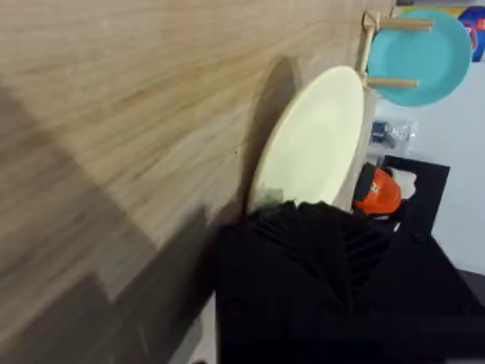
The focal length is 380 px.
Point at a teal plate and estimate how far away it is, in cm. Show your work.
Position in the image: (424, 56)
Endpoints: (398, 29), (449, 94)
Apparent size = √((449 − 398)² + (94 − 29)²) = 83 px
Real size ≈ 9.9 cm
Depth = focal length × real size / apparent size = 380 × 9.9 / 83 = 45.3 cm
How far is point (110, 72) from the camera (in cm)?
8.5
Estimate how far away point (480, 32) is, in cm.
74.6
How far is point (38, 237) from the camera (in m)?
0.08
